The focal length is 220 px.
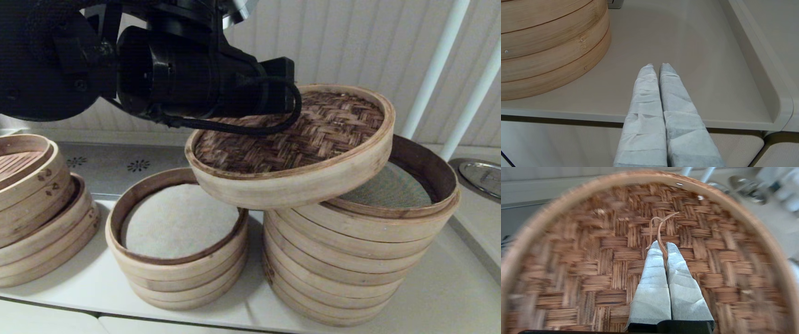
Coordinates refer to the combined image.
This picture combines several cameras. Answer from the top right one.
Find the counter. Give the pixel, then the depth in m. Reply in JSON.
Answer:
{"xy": [677, 40], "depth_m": 0.366}

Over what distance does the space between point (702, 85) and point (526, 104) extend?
8.85 inches

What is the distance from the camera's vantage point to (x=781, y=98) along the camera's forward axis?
241 millimetres

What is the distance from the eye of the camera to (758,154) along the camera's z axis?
0.31 metres

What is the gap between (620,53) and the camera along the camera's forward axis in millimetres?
335

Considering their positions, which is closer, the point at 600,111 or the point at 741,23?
the point at 600,111

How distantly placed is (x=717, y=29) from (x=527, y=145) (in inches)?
14.58

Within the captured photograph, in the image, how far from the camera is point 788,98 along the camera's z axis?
0.24m

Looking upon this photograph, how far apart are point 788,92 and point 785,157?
0.10 m

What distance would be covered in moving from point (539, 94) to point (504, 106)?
4.1 cm

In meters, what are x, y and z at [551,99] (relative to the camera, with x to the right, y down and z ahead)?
(-0.124, 0.020, 0.266)

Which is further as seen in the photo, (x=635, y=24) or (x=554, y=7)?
(x=635, y=24)

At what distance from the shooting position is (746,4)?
1.524 feet

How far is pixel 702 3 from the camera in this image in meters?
0.46

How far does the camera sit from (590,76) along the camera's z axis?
11.68 inches

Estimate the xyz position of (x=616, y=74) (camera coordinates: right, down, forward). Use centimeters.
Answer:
(-4.8, -1.2, 30.1)

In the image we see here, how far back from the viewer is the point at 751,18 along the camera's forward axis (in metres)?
0.36

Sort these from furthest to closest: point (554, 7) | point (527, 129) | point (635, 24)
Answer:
point (635, 24), point (527, 129), point (554, 7)
